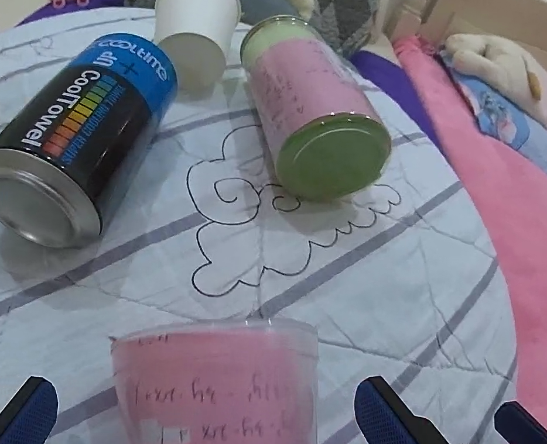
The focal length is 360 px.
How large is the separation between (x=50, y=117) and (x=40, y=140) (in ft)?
0.045

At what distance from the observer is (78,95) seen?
130 mm

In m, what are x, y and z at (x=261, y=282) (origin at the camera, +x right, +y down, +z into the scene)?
(-0.006, 0.029, 0.169)

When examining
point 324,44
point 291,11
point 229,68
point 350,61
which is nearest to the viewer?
point 324,44

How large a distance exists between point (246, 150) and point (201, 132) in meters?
0.030

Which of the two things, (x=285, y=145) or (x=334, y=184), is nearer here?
(x=285, y=145)

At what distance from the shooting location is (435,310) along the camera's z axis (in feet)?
0.637

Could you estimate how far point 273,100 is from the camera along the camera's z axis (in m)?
0.198

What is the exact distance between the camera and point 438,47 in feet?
3.269

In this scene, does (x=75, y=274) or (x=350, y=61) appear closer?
(x=75, y=274)

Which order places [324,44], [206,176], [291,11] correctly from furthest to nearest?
1. [291,11]
2. [324,44]
3. [206,176]

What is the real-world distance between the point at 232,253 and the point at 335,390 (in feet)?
0.266

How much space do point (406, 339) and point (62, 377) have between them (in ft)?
0.544

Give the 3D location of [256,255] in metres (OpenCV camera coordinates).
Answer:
(-0.008, 0.016, 0.178)

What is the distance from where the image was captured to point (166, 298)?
0.495 ft

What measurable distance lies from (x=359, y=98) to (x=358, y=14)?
2.733 ft

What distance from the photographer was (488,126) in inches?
30.52

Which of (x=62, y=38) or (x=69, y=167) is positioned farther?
(x=62, y=38)

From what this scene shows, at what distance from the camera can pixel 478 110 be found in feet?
2.612

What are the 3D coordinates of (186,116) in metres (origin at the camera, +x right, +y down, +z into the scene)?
(-0.055, -0.071, 0.228)

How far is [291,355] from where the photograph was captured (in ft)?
0.309

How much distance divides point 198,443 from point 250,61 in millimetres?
231

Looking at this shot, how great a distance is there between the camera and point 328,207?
214 mm
